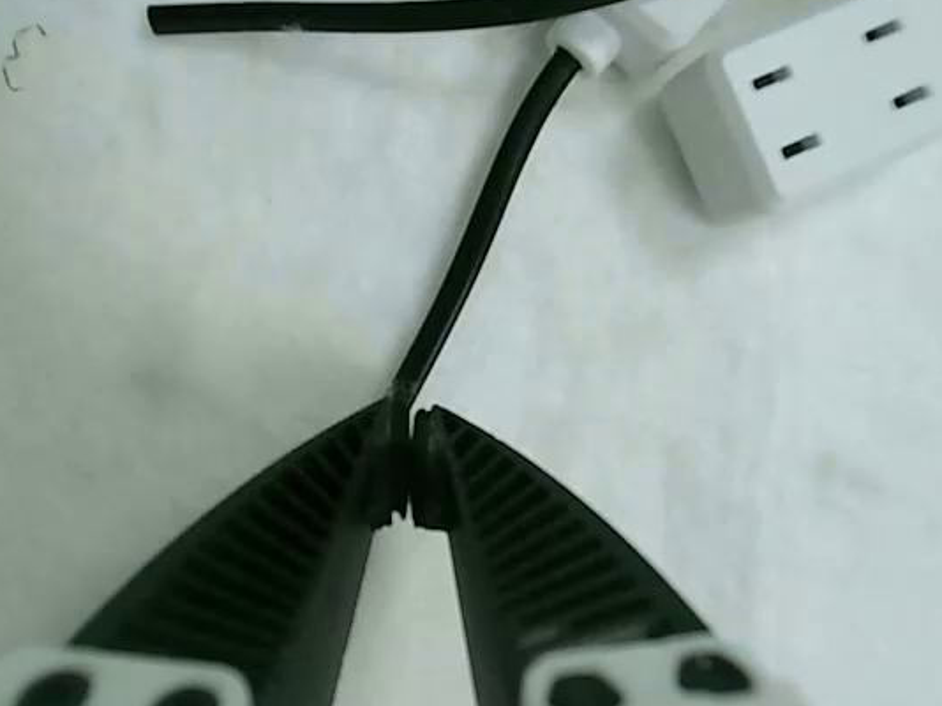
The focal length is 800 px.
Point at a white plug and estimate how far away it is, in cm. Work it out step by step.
Position in the image: (784, 113)
Endpoints: (801, 18), (865, 167)
Apparent size = √((865 − 801)² + (167 − 18)²) = 162 px
Actual size ≈ 2.6 cm
Distance = focal length × actual size / apparent size = 800 × 2.6 / 162 = 12.8 cm
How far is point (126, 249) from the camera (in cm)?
13.7
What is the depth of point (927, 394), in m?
0.146
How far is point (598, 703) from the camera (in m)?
0.074
